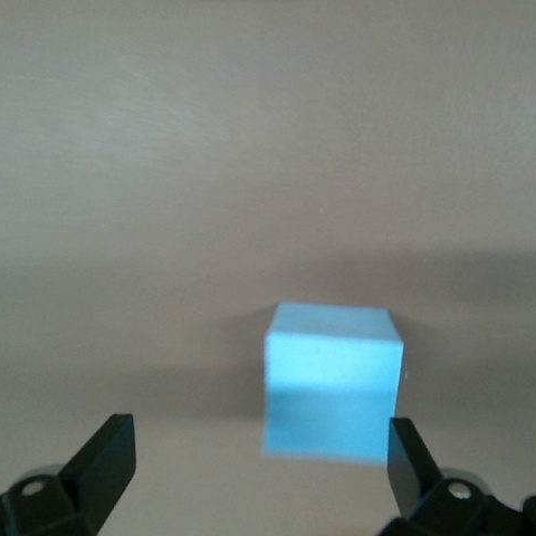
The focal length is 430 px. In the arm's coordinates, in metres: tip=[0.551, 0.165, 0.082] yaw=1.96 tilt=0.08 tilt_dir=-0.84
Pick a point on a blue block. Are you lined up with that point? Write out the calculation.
Blue block: at (332, 356)
Spot straight below the gripper: (275, 390)
Gap right in the image ≈ 0.025 m
Gap up in the image ≈ 0.016 m
Image right, in the arm's axes = (cos(yaw), sin(yaw)) = (cos(1.96), sin(1.96)) = (-0.379, 0.925)
Image up, in the arm's axes = (-sin(yaw), cos(yaw)) = (-0.925, -0.379)
Move = gap right * image right + gap up * image up = 0.025 * (-0.379, 0.925) + 0.016 * (-0.925, -0.379) = (-0.024, 0.017) m
Goal = tip + move = (0.551, 0.165) + (-0.024, 0.017) = (0.527, 0.182) m
Distance to move = sqrt((-0.024)^2 + 0.017^2) = 0.029 m
Lined up (within 0.02 m)? 0.029 >= 0.02, so no
